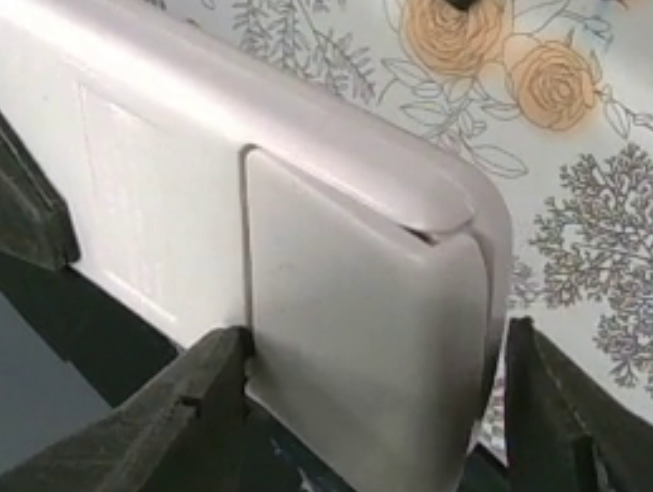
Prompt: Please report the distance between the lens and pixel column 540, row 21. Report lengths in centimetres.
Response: 29.8

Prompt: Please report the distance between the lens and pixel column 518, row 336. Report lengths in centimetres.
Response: 13.8

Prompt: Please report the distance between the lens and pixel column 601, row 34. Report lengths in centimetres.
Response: 28.7

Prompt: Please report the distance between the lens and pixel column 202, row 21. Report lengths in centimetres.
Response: 38.0

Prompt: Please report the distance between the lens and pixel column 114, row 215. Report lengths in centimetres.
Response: 16.1

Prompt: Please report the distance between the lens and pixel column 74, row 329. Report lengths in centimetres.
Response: 46.2

